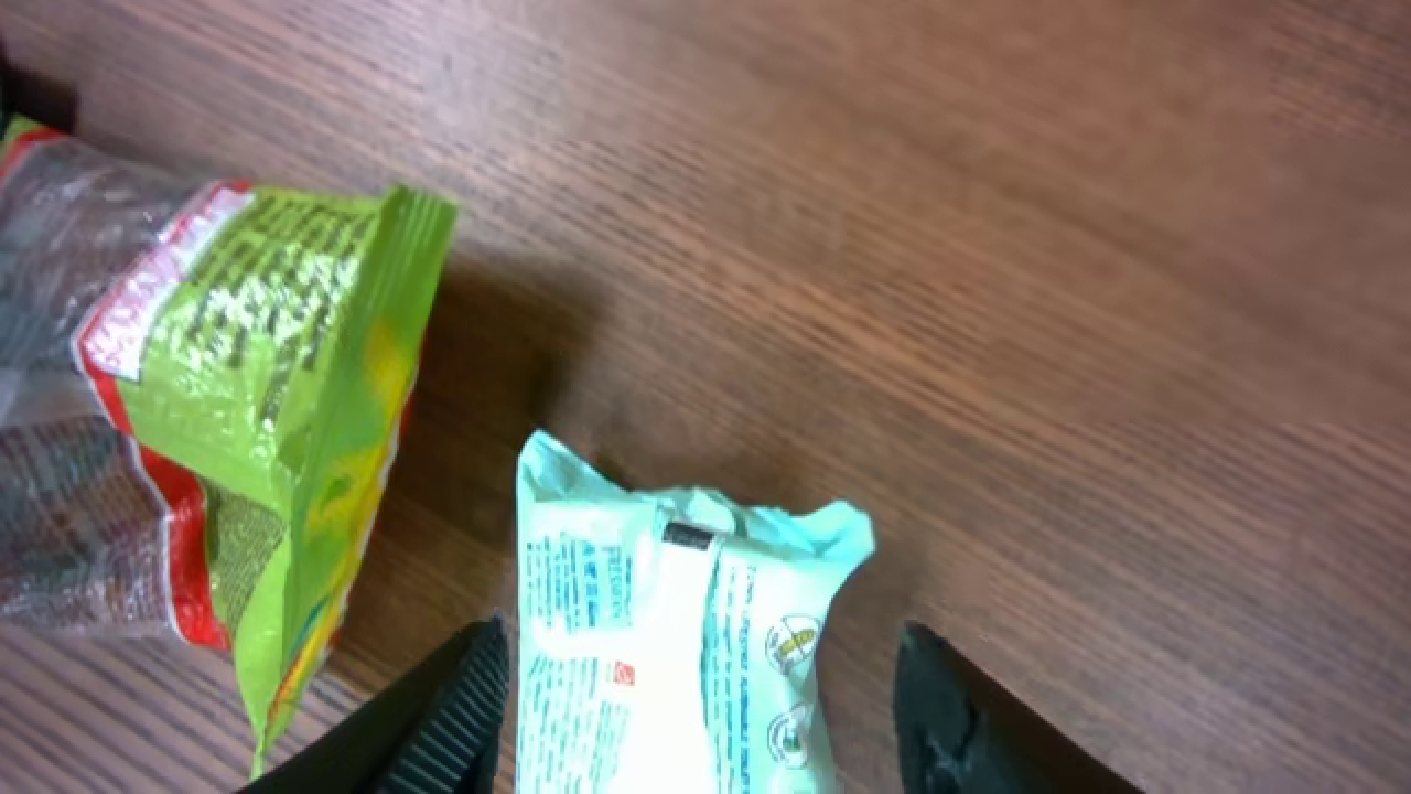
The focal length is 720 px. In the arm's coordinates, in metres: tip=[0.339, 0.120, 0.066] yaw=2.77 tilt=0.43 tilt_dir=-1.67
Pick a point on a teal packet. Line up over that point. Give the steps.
Teal packet: pixel (677, 583)
Spot straight below the gripper: (725, 576)
Gap right in the picture ≈ -0.009 m
Gap up in the picture ≈ -0.001 m
Picture right, in the arm's axes = (cos(yaw), sin(yaw)) = (cos(2.77), sin(2.77)) = (-0.932, 0.363)
Picture up, in the arm's axes = (-sin(yaw), cos(yaw)) = (-0.363, -0.932)
Move = gap right * picture right + gap up * picture up = -0.009 * (-0.932, 0.363) + (-0.001) * (-0.363, -0.932) = (0.009, -0.002) m
Target = tip + move = (0.339, 0.120) + (0.009, -0.002) = (0.348, 0.118) m
Length of the move = sqrt(0.009^2 + (-0.002)^2) = 0.009 m
Lined up before the move (within 0.02 m)? 0.009 < 0.02, so yes
